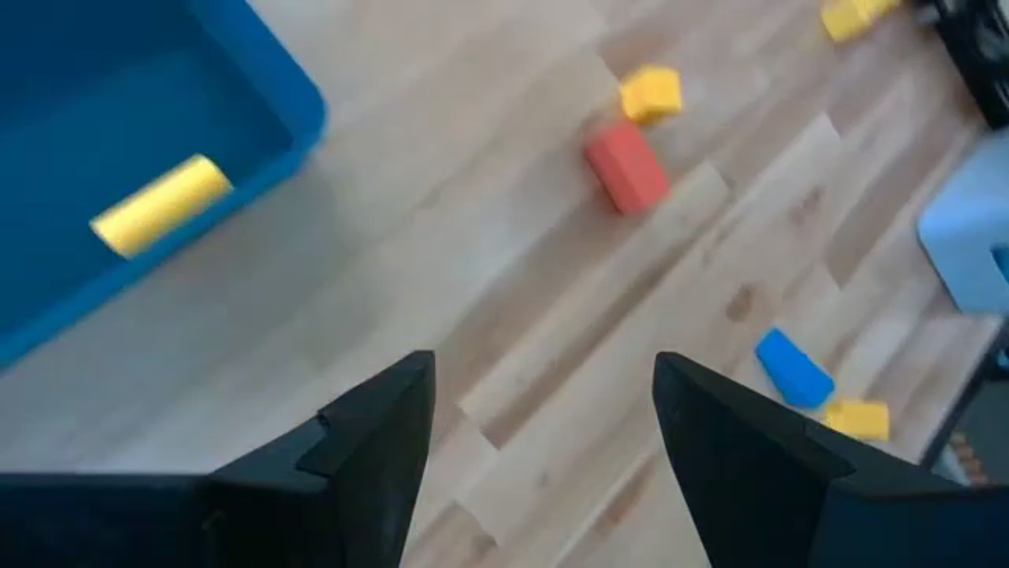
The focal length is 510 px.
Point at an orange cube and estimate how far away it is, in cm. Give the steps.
Position in the image: (621, 156)
Edge pixels: (604, 128), (651, 206)
Size in pixels = sqrt((651 - 604)^2 + (206 - 128)^2) = 91 px
Actual size ≈ 6.3 cm
Distance from the camera = focal length * actual size / size in pixels = 510 * 6.3 / 91 = 35.3 cm
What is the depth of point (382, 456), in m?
0.072
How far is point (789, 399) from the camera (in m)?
0.420
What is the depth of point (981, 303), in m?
0.497
